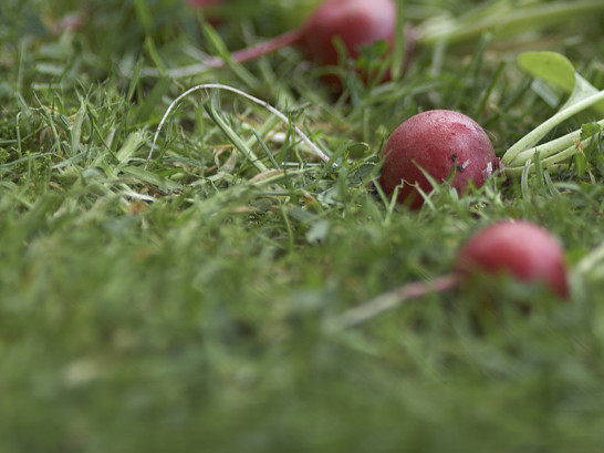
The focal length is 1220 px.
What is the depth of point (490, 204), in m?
0.299
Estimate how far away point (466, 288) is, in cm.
25.8
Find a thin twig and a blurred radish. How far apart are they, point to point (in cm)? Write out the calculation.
Thin twig: pixel (242, 94), depth ~ 32.3 cm
Blurred radish: pixel (478, 260), depth ~ 25.6 cm
Gap across the image ~ 7.2 cm
Depth gap = 32.3 - 25.6 = 6.7 cm
Distance = sqrt(gap across the image**2 + depth gap**2) = sqrt(7.2**2 + 6.7**2) = 9.8 cm
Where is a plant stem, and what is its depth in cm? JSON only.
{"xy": [572, 137], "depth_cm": 31.1}
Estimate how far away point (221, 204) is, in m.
0.291
